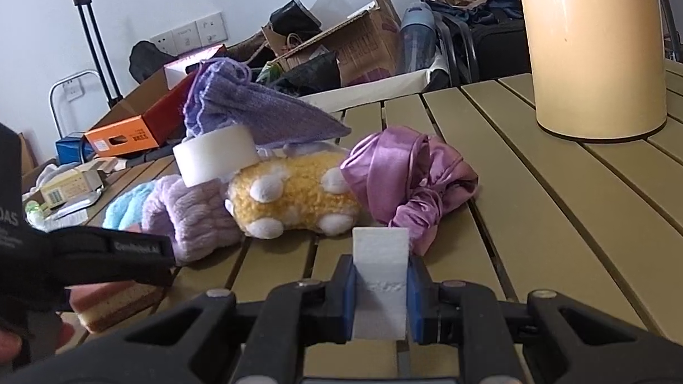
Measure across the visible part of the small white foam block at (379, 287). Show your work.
Real size ≈ 3.7 cm
Endpoints: (379, 339), (381, 226)
Size in the image = √((381 - 379)² + (339 - 226)²) = 113 px
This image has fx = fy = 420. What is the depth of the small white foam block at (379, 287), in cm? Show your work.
Depth = focal length × real size / size in the image = 420 × 3.7 / 113 = 13.8 cm
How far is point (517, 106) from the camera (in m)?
0.48
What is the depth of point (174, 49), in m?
1.14
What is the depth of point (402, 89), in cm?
66.6
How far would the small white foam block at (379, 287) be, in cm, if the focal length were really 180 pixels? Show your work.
Depth = focal length × real size / size in the image = 180 × 3.7 / 113 = 5.9 cm
